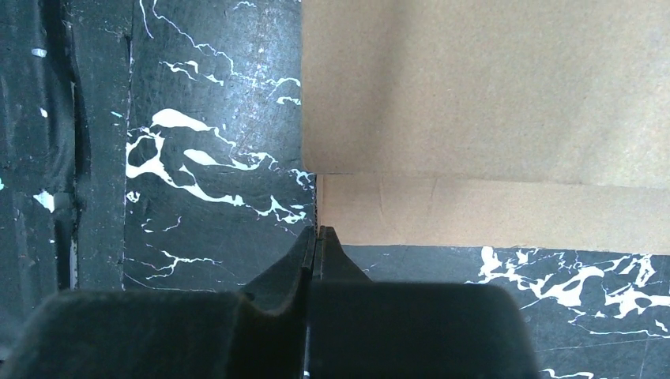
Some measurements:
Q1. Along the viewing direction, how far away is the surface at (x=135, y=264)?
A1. 18.7 cm

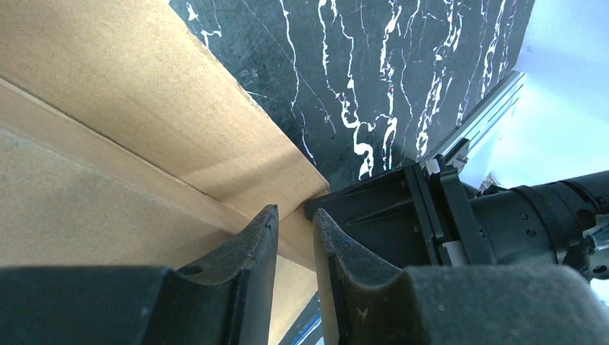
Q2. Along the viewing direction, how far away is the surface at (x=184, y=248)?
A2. 12.3 cm

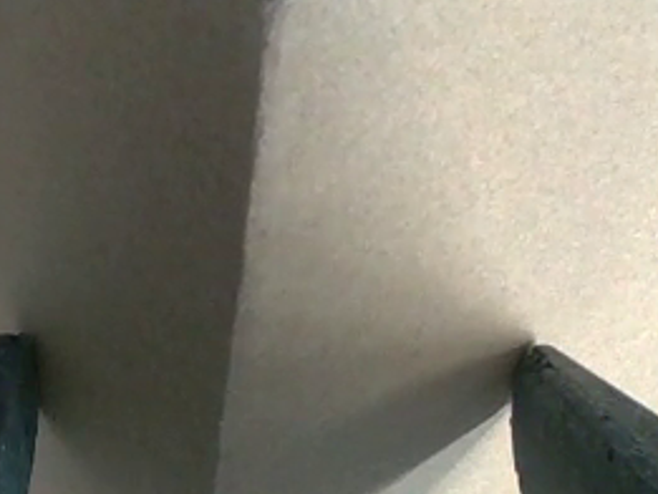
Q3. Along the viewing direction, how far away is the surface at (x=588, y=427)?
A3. 11.3 cm

